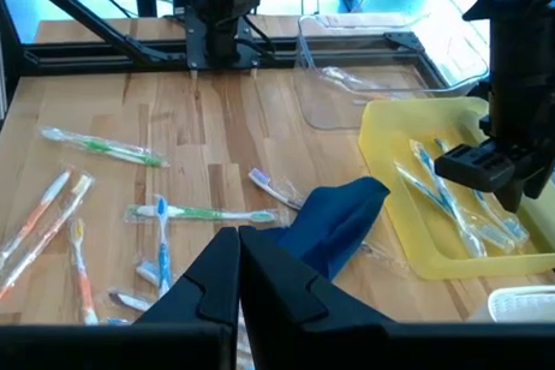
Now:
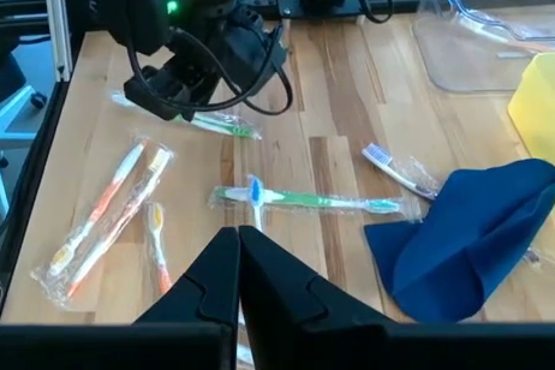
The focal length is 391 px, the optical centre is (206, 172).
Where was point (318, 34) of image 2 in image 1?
[220, 82]
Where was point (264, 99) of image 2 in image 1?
[173, 134]
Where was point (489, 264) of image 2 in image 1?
[334, 254]
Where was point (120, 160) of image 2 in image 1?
[48, 185]
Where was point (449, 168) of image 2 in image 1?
[313, 186]
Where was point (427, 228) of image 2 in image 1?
[292, 230]
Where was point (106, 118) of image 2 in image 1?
[36, 150]
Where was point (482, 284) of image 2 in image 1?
[328, 268]
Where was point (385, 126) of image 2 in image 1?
[267, 155]
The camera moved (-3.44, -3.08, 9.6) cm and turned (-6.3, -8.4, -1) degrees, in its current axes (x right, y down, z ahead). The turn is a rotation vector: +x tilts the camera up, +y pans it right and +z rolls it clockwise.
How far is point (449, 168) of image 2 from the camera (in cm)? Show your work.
Match in image 1: (313, 186)
Lens distortion: small
Corrected for the turn = (313, 186) rotated by (6.3, 8.4, 1) degrees = (378, 145)
Parallax in x = 378 - 449 = -71 px
Pixels from centre = 378 - 206 = 172 px
Depth = (focal length * move right - pixels from centre * move ahead) / parallax = (391 * (-3.44) - 172 * 9.6) / (-71) = (-1345.04 - 1651.2) / (-71) = -2996.24 / (-71) = 42.2 cm
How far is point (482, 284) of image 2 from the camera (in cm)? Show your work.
Match in image 1: (328, 268)
Lens distortion: small
Corrected for the turn = (328, 268) rotated by (6.3, 8.4, 1) degrees = (390, 230)
Parallax in x = 390 - 482 = -92 px
Pixels from centre = 390 - 206 = 184 px
Depth = (focal length * move right - pixels from centre * move ahead) / parallax = (391 * (-3.44) - 184 * 9.6) / (-92) = (-1345.04 - 1766.4) / (-92) = -3111.44 / (-92) = 33.8 cm
